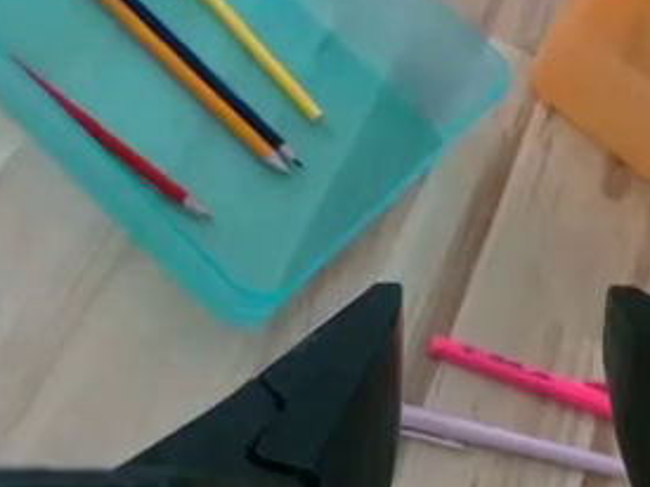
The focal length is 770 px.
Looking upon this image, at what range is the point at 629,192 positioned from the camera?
454 mm

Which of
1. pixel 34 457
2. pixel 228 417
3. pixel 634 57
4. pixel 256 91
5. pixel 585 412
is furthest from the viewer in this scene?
pixel 634 57

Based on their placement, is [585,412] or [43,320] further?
[585,412]

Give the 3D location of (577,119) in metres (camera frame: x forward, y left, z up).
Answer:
(0.458, -0.158, 0.078)

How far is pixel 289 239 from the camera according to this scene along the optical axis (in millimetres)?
392

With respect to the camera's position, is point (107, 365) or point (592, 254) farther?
point (592, 254)

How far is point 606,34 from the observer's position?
504 mm

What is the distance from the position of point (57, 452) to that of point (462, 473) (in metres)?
0.175

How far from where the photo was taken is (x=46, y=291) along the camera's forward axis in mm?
357

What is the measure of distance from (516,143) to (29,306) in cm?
27.2

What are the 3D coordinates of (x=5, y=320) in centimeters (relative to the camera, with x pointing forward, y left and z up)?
(34.9, 13.2, -3.1)

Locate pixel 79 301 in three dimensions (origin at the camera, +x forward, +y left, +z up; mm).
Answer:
(359, 106, -25)

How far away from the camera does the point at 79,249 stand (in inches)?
14.47

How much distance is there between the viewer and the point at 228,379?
359 millimetres

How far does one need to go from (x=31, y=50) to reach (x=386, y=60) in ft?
0.604

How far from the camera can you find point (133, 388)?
1.147ft

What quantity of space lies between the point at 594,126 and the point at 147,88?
0.854ft

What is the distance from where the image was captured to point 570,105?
45.3 centimetres

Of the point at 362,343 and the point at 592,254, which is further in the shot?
the point at 592,254

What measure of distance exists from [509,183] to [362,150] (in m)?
0.089

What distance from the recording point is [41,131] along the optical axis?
0.361m

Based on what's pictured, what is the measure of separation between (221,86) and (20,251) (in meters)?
0.127

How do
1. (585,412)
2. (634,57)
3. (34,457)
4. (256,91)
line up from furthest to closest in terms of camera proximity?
(634,57) → (256,91) → (585,412) → (34,457)
